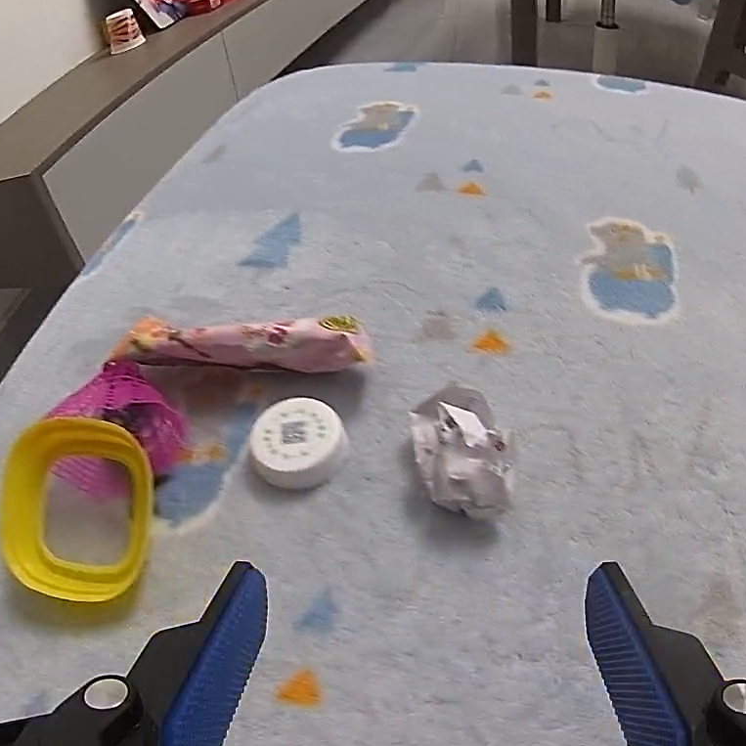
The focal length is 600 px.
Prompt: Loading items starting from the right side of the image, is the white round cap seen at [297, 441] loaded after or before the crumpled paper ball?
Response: after

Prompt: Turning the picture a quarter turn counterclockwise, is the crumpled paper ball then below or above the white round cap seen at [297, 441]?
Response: above

